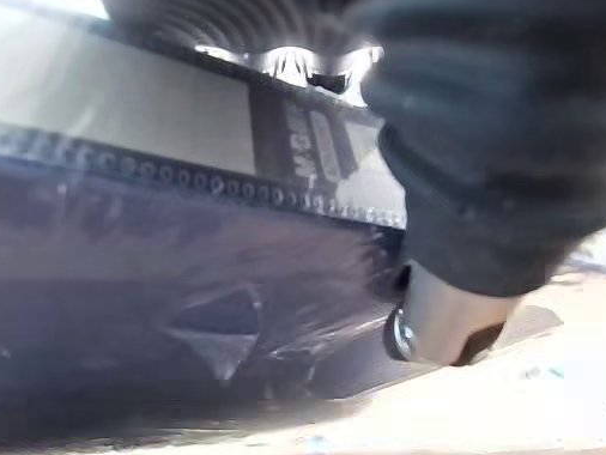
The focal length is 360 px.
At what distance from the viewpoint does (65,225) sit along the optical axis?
7.6cm

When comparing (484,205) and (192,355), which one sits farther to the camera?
(192,355)

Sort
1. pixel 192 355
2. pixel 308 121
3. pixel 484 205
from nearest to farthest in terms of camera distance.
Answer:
pixel 484 205 < pixel 308 121 < pixel 192 355

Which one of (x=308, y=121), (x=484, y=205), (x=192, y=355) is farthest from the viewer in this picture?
(x=192, y=355)

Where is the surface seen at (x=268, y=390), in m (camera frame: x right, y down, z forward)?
(-0.012, 0.059, 0.130)

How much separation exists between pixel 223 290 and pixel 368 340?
0.061 meters

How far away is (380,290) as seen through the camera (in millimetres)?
104

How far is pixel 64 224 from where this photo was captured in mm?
76

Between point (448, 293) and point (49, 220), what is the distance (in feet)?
0.306

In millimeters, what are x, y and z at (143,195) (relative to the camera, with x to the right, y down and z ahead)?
(-31, -6, 71)

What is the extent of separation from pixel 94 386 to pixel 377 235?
0.087 meters

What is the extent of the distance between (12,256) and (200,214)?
4.3 centimetres

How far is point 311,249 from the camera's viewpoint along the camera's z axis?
0.085 meters

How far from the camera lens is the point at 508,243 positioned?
2.97 inches

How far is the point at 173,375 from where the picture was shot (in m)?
0.112

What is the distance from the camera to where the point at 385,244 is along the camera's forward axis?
87 millimetres

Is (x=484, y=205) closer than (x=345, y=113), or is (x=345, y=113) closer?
(x=484, y=205)

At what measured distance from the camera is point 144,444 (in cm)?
11.6

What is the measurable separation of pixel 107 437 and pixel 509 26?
143 millimetres

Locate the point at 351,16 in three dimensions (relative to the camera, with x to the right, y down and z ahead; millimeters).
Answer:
(8, -36, 64)

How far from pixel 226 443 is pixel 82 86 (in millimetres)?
116

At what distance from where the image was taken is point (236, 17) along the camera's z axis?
0.233 ft

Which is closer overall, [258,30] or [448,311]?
[258,30]
